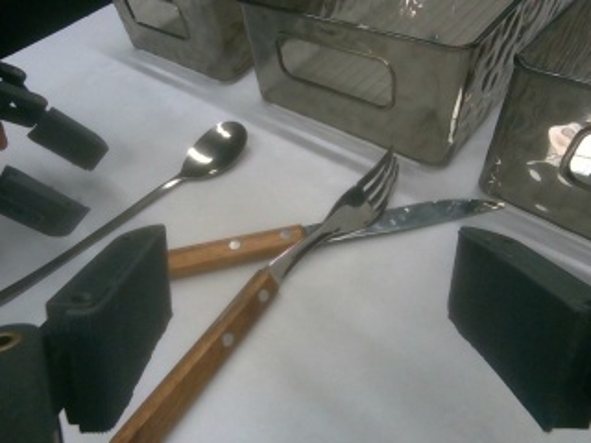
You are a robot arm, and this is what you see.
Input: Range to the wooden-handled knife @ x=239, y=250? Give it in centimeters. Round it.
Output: 21 cm
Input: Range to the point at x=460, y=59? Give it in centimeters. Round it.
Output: 19 cm
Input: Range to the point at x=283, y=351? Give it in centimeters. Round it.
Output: 18 cm
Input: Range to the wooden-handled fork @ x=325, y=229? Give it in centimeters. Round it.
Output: 21 cm
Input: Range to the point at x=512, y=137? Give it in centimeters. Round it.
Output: 19 cm
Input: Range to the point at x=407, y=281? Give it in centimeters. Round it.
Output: 20 cm
